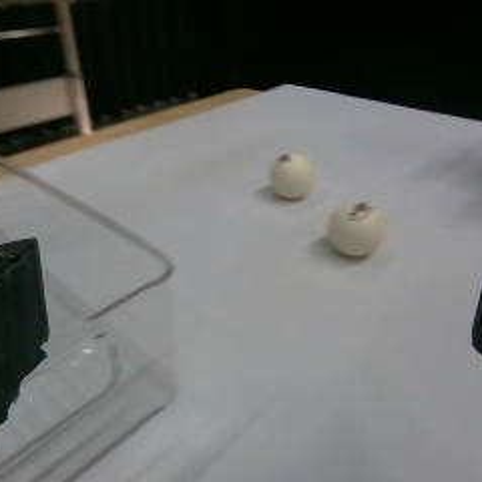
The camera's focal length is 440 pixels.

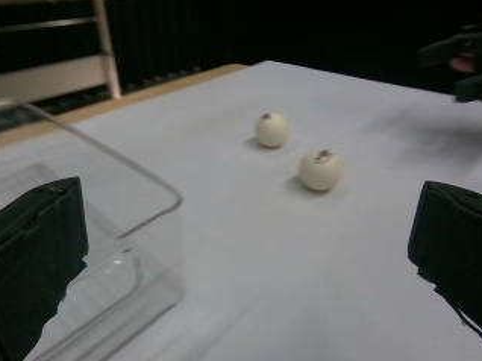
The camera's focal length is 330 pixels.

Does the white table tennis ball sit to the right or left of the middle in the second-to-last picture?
Right

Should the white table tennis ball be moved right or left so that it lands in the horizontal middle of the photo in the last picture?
Left

